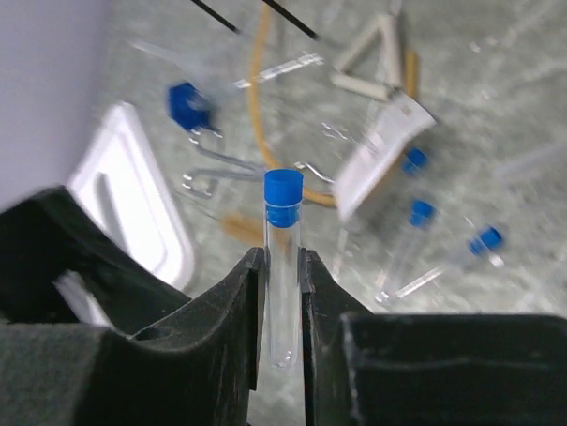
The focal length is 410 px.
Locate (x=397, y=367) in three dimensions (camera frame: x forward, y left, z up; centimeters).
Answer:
(3.2, -0.9, -1.2)

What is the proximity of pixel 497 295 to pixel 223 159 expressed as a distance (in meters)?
0.296

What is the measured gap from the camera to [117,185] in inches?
22.00

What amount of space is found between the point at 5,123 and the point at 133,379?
68.5cm

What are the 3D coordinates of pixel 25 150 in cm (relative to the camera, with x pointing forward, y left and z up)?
(61.7, 38.4, 9.3)

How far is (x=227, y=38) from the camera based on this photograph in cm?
44.7

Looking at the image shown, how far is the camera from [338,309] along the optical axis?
8.9cm

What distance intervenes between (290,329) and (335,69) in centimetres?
26.0

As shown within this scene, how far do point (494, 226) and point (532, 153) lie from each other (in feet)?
0.169

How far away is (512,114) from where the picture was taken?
256mm

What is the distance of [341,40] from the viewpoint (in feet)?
1.138

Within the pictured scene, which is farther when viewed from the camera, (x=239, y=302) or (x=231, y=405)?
(x=239, y=302)

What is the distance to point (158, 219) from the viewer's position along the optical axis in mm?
491

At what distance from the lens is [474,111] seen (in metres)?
0.271

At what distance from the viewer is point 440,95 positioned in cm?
28.7

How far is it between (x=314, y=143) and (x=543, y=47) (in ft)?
0.600

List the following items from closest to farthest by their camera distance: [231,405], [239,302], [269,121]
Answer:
1. [231,405]
2. [239,302]
3. [269,121]

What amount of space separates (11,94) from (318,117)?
1.586 feet

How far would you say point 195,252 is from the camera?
1.526 feet

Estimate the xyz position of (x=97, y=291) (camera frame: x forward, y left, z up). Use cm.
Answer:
(24.5, 11.0, -4.6)

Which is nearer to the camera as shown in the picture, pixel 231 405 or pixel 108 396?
pixel 108 396

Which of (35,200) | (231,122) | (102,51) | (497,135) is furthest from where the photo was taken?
(102,51)

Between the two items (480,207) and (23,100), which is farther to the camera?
(23,100)
